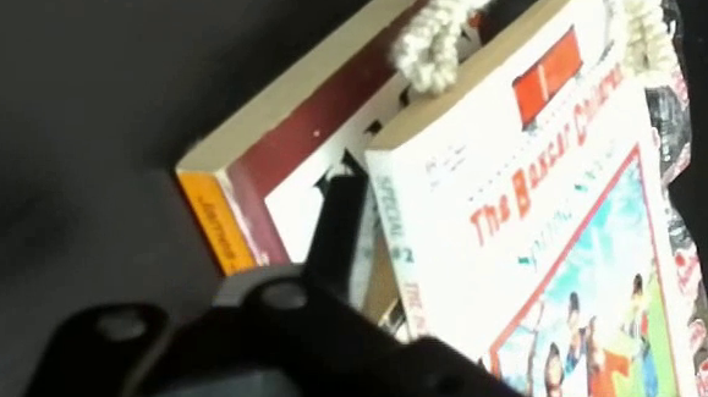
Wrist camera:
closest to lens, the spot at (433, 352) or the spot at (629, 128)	the spot at (433, 352)
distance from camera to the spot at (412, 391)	91mm
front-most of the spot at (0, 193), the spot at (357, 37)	the spot at (0, 193)
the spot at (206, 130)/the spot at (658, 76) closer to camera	the spot at (206, 130)
